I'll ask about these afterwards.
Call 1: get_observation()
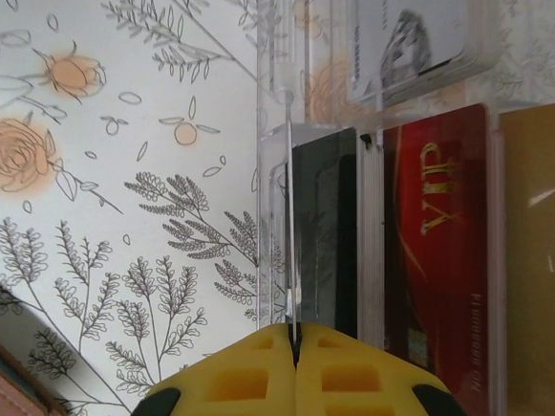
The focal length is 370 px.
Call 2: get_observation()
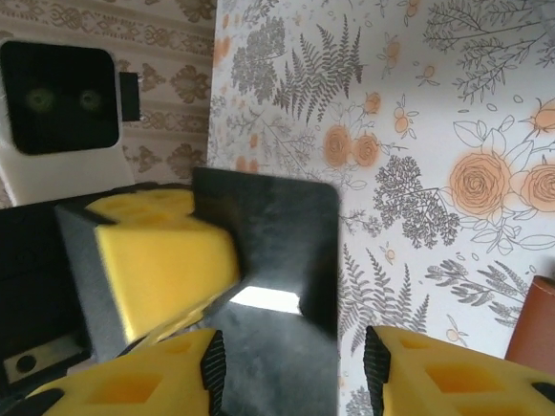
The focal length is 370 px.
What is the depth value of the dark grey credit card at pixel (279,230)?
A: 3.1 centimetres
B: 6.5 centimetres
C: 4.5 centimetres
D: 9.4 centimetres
D: 9.4 centimetres

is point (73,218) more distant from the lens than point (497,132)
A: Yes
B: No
B: No

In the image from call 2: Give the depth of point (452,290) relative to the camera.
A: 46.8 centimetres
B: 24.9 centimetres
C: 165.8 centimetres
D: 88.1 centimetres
B: 24.9 centimetres

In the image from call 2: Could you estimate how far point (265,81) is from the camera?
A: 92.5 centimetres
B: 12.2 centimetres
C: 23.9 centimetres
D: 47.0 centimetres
D: 47.0 centimetres

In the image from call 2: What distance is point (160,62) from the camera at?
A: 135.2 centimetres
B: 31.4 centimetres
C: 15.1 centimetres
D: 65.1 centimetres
D: 65.1 centimetres

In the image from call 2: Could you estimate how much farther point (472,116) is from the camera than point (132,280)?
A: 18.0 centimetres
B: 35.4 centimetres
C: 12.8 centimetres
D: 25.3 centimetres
C: 12.8 centimetres

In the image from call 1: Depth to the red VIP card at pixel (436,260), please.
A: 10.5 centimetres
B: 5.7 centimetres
A: 10.5 centimetres

